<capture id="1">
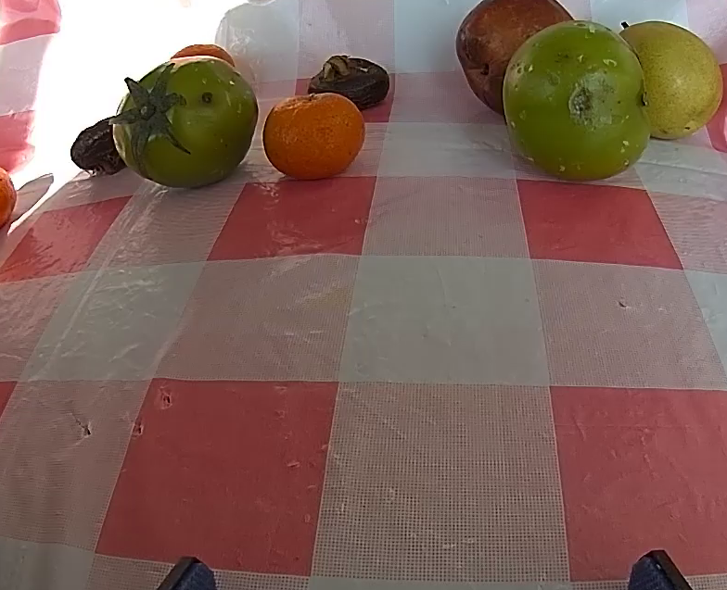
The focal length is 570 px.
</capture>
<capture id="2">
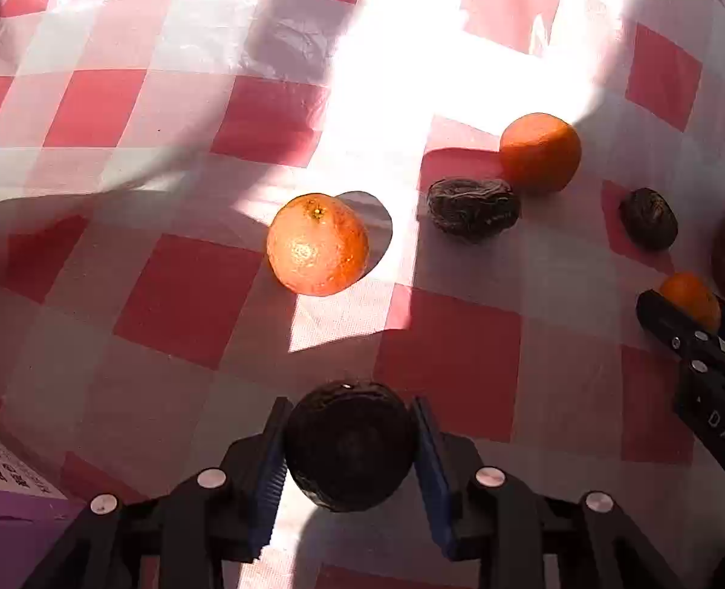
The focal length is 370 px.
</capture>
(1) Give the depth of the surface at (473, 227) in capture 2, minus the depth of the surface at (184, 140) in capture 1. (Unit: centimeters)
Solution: -6.2 centimetres.
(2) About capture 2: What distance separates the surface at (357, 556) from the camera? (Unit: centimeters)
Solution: 10.5 centimetres.
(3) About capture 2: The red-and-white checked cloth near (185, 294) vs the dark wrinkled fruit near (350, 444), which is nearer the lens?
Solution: The dark wrinkled fruit.
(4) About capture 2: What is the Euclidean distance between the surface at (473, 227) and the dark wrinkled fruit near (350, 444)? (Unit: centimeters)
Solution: 10.1 centimetres.
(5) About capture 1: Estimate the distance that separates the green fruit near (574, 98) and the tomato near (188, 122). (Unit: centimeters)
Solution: 14.2 centimetres.
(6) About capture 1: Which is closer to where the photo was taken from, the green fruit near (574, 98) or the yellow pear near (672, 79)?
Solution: The green fruit.
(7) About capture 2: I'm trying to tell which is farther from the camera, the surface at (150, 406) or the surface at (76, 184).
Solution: The surface at (76, 184).
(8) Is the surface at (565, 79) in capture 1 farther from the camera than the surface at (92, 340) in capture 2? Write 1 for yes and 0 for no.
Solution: 1
